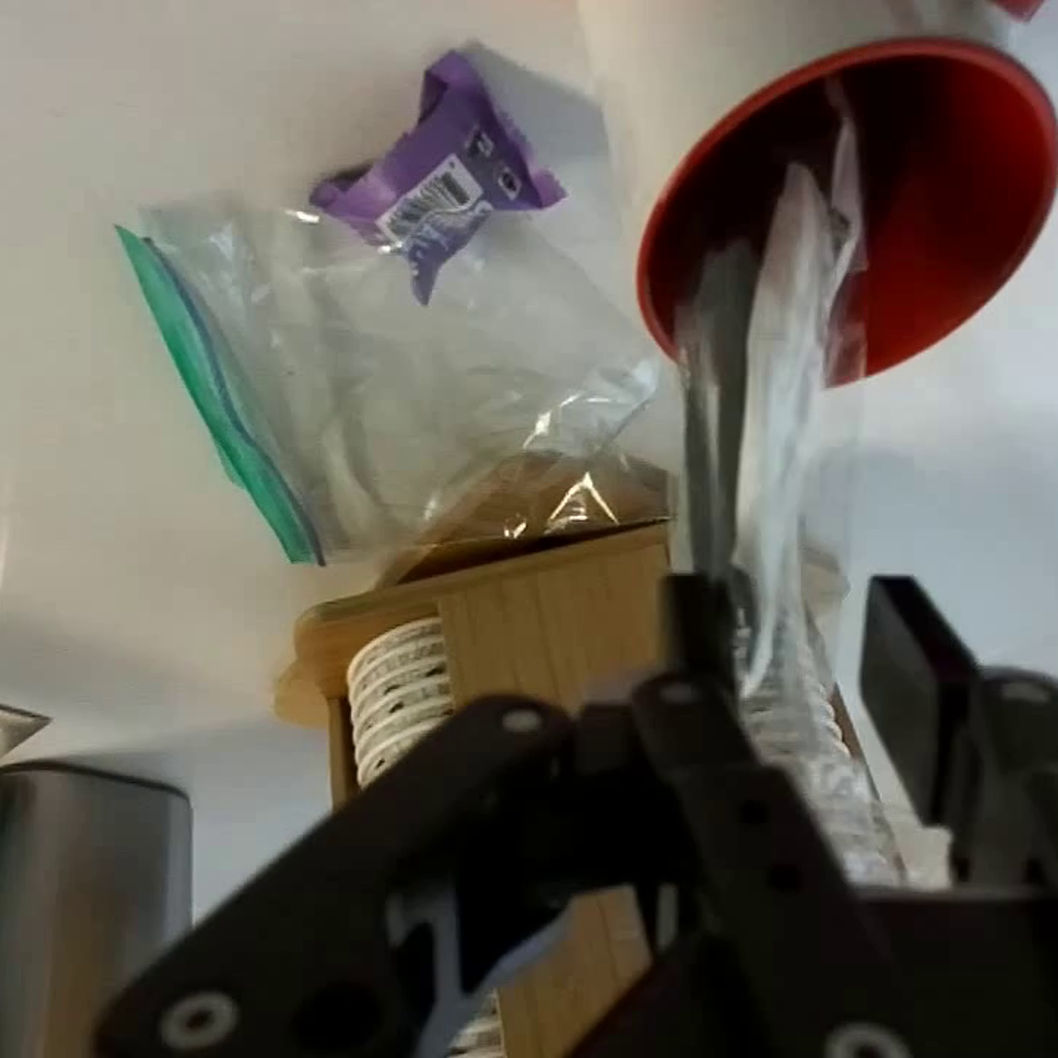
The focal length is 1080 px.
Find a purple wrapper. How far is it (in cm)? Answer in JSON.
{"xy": [454, 177], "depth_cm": 28.8}
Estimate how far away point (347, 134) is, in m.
0.295
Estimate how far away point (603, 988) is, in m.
0.344
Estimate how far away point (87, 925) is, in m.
0.521
